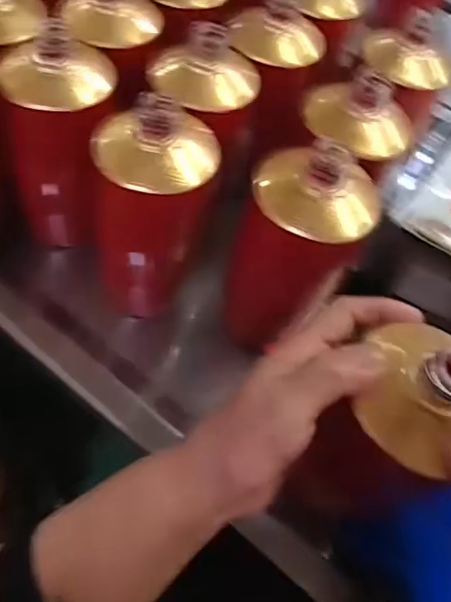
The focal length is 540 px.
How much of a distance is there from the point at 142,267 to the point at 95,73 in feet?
0.492

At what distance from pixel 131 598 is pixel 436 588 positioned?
0.196 m

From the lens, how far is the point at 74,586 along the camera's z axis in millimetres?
278

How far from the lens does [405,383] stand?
0.902ft

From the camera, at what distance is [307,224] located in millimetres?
334

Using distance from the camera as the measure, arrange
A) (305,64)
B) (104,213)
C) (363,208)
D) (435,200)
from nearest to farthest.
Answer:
(363,208)
(104,213)
(305,64)
(435,200)

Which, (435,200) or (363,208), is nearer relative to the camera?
(363,208)

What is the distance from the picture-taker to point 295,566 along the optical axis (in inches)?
15.82

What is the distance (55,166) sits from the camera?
415mm

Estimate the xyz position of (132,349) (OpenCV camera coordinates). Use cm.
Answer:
(-8.7, 4.1, 50.6)

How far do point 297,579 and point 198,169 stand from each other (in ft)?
0.926

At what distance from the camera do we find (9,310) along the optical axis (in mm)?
471

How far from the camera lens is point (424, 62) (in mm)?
438

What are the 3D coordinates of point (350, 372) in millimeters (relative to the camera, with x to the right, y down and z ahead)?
(60, 32, 275)

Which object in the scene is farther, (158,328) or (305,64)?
(158,328)

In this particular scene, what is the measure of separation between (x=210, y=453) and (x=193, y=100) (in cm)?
24.9

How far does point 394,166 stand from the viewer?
1.696ft

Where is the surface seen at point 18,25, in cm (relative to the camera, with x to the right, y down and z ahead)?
(-15.6, -20.7, 37.2)

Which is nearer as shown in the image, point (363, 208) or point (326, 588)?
point (363, 208)

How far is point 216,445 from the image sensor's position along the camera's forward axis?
0.885 feet

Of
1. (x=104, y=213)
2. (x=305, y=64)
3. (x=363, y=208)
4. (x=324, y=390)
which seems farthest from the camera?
(x=305, y=64)

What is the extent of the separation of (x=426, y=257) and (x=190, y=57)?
280 mm

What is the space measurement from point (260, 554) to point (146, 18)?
40.6 centimetres
